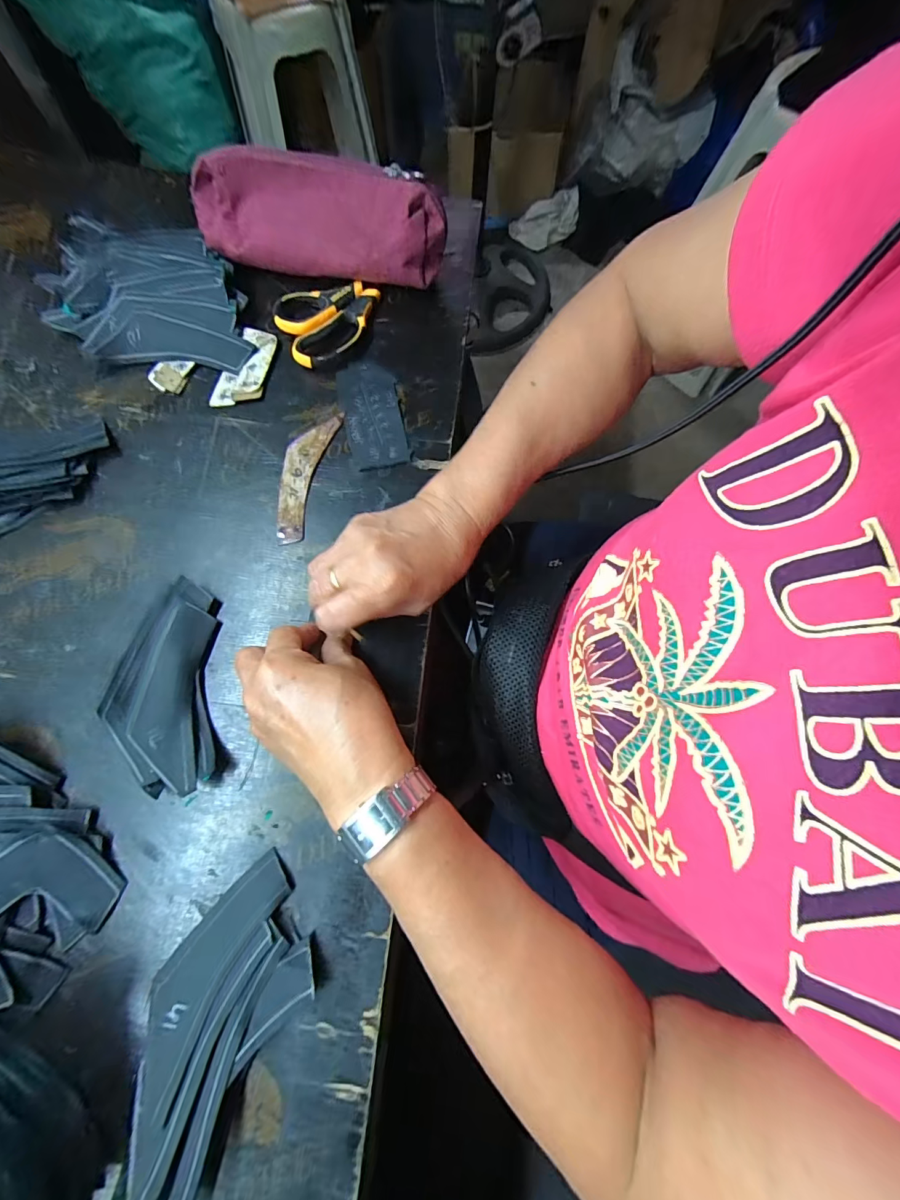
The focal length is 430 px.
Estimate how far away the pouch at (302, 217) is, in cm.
40.2
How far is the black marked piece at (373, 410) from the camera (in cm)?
38.7
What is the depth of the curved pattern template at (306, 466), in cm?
36.7
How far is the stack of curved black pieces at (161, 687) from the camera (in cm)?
30.5
